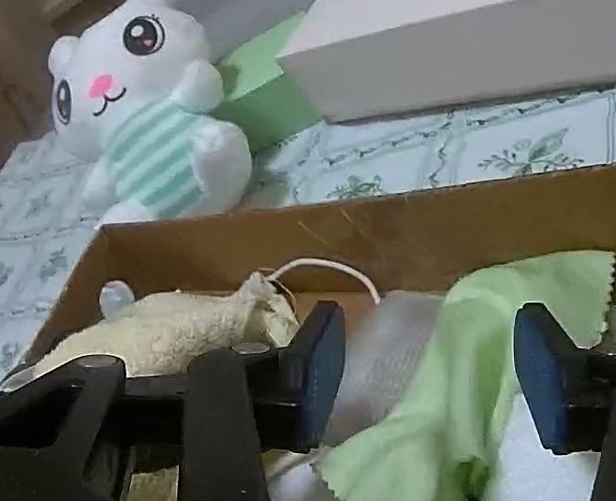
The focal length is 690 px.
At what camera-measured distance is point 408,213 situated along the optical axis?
0.846 ft

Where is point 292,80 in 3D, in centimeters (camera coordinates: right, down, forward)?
(-1.1, -10.3, 42.0)

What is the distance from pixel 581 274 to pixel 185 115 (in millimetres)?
273

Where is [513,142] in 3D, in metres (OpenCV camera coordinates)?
(0.100, -0.052, 0.328)

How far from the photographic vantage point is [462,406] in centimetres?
18.3

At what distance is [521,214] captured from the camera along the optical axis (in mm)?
229

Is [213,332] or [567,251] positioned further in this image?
[213,332]

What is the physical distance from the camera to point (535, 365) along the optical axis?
10.8 centimetres

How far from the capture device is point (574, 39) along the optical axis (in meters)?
0.30

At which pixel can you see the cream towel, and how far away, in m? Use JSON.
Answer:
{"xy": [169, 331], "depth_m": 0.261}

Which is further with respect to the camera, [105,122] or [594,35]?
[105,122]

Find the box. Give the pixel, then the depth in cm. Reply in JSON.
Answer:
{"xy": [431, 225], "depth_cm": 25.7}

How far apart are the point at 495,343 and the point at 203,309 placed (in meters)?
0.12

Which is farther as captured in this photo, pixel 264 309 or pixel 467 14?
pixel 467 14

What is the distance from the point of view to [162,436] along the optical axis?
0.311 ft

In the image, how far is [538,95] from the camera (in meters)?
0.34

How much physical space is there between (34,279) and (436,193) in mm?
430

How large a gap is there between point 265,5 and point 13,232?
0.33 meters

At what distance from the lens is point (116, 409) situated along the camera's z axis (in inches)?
3.51

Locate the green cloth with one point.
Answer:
[458, 385]
